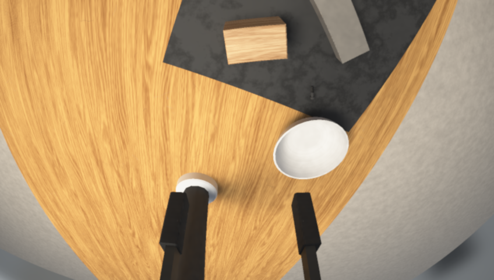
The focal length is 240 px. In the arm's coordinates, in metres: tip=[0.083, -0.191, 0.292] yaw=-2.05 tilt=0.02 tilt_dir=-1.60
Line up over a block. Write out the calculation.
Block: at (255, 39)
Spot straight below the gripper: (237, 51)
Gap right in the image ≈ 0.020 m
Gap up in the image ≈ 0.034 m
Image right, in the arm's axes = (cos(yaw), sin(yaw)) = (cos(-2.05), sin(-2.05)) = (-0.461, -0.887)
Image up, in the arm's axes = (-sin(yaw), cos(yaw)) = (0.887, -0.461)
Move = gap right · image right + gap up · image up = 0.020 · (-0.461, -0.887) + 0.034 · (0.887, -0.461) = (0.021, -0.033) m
Target = tip + move = (0.083, -0.191) + (0.021, -0.033) = (0.104, -0.224) m
Length of the move = √(0.021² + (-0.033)²) = 0.039 m
Already lined up (within 0.02 m)? 0.039 ≥ 0.02, so no
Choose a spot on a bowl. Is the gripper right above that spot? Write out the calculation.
Bowl: at (310, 148)
Spot straight below the gripper: (237, 51)
Gap right in the image ≈ 0.140 m
Gap up in the image ≈ -0.182 m
Image right, in the arm's axes = (cos(yaw), sin(yaw)) = (cos(-2.05), sin(-2.05)) = (-0.461, -0.887)
Image up, in the arm's axes = (-sin(yaw), cos(yaw)) = (0.887, -0.461)
Move = gap right · image right + gap up · image up = 0.140 · (-0.461, -0.887) + (-0.182) · (0.887, -0.461) = (-0.226, -0.040) m
Target = tip + move = (0.083, -0.191) + (-0.226, -0.040) = (-0.143, -0.231) m
Length of the move = √((-0.226)² + (-0.040)²) = 0.230 m
Lined up (within 0.02 m)? 0.230 ≥ 0.02, so no
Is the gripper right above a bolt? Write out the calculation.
Bolt: at (312, 93)
Spot straight below the gripper: (237, 51)
Gap right in the image ≈ 0.120 m
Gap up in the image ≈ -0.063 m
Image right, in the arm's axes = (cos(yaw), sin(yaw)) = (cos(-2.05), sin(-2.05)) = (-0.461, -0.887)
Image up, in the arm's axes = (-sin(yaw), cos(yaw)) = (0.887, -0.461)
Move = gap right · image right + gap up · image up = 0.120 · (-0.461, -0.887) + (-0.063) · (0.887, -0.461) = (-0.111, -0.077) m
Target = tip + move = (0.083, -0.191) + (-0.111, -0.077) = (-0.028, -0.268) m
Length of the move = √((-0.111)² + (-0.077)²) = 0.135 m
Lined up (within 0.02 m)? 0.135 ≥ 0.02, so no
